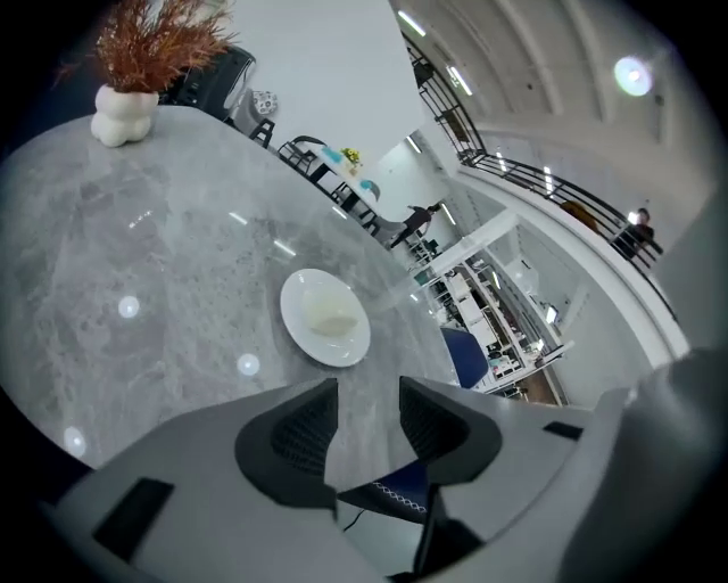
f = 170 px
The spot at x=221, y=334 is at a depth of 12.5 centimetres.
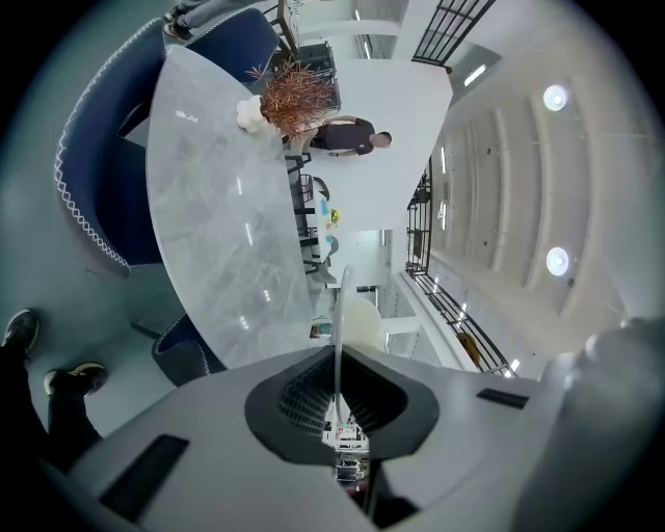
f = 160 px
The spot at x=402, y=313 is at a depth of 420.5 centimetres.
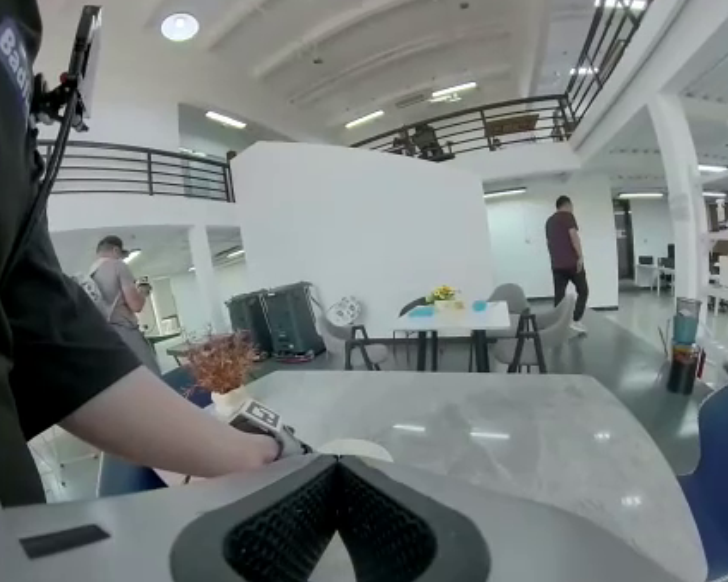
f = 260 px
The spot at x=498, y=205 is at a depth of 478.9 centimetres.
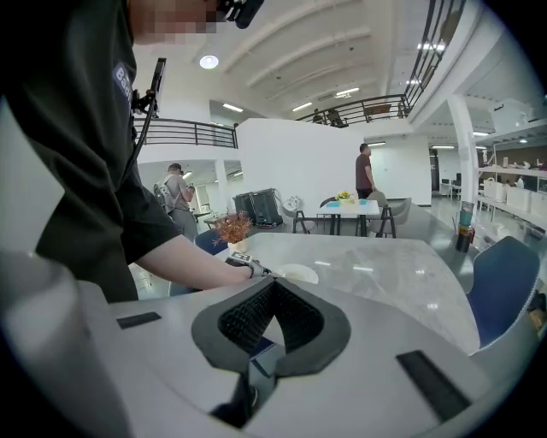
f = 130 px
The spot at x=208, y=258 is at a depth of 24.2 centimetres.
